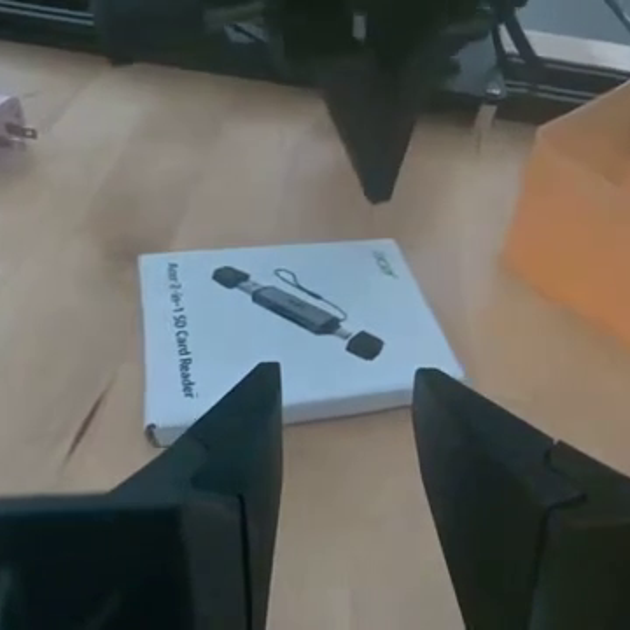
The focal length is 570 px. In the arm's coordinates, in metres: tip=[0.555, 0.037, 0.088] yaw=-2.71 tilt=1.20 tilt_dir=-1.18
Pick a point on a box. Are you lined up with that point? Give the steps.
Box: at (314, 307)
Where the gripper would land, going straight down: (307, 599)
Error right in the image ≈ -0.001 m
Error up in the image ≈ 0.102 m
Image right, in the arm's axes = (cos(yaw), sin(yaw)) = (cos(-2.71), sin(-2.71)) = (-0.908, -0.418)
Image up, in the arm's axes = (-sin(yaw), cos(yaw)) = (0.418, -0.908)
Move = error right × image right + error up × image up = -0.001 × (-0.908, -0.418) + 0.102 × (0.418, -0.908) = (0.044, -0.092) m
Target = tip + move = (0.555, 0.037) + (0.044, -0.092) = (0.599, -0.055) m
Distance to move = √(0.044² + (-0.092)²) = 0.102 m
Lined up (within 0.02 m)? 0.102 ≥ 0.02, so no
